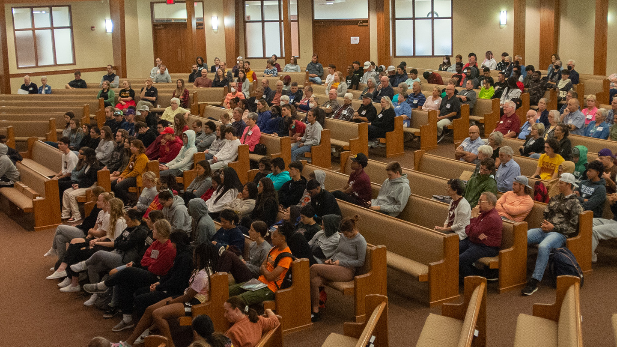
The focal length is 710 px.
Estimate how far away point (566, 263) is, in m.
5.758
